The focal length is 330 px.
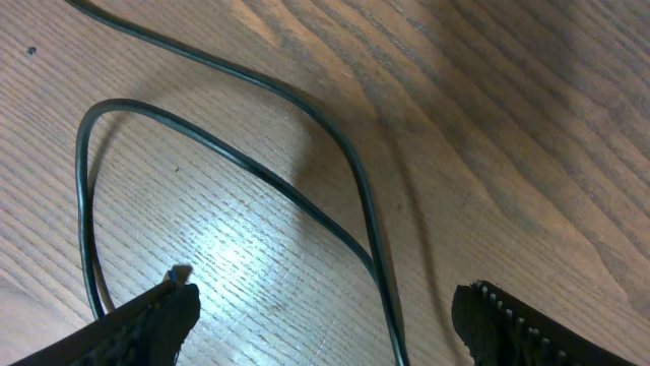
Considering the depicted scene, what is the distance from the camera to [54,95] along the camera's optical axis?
6.48 inches

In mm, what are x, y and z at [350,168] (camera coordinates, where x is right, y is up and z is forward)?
(12, 8, 165)

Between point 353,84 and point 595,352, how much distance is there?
13.4 cm

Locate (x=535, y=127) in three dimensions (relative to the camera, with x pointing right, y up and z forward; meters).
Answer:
(0.103, 0.028, 0.162)

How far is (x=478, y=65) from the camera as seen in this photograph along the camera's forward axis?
6.29 inches

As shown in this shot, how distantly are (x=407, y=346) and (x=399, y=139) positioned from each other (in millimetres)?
108

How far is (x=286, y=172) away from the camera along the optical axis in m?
0.17

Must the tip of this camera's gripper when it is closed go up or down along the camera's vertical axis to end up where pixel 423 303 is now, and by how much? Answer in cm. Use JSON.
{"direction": "down", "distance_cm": 2.9}

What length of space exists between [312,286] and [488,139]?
11.6 cm

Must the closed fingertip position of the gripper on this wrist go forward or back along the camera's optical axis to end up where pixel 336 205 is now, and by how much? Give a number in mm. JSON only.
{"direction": "forward", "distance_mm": 72}

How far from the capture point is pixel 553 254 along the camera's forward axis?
0.17 m

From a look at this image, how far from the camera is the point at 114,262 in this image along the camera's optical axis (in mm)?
173

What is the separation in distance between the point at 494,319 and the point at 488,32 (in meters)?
0.14

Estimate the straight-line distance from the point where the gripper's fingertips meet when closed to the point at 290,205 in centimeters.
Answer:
7.8

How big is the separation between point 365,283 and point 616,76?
0.16 m

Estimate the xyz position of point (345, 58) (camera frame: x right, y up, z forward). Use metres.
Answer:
(0.009, 0.061, 0.161)

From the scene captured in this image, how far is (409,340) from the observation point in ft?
0.57

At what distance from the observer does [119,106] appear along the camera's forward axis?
164 millimetres

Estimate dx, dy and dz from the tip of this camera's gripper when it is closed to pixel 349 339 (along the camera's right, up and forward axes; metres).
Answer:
(0.013, -0.048, 0.079)

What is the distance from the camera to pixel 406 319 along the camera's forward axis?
0.565 ft

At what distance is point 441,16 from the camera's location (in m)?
0.16

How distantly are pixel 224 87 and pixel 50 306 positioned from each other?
0.15m
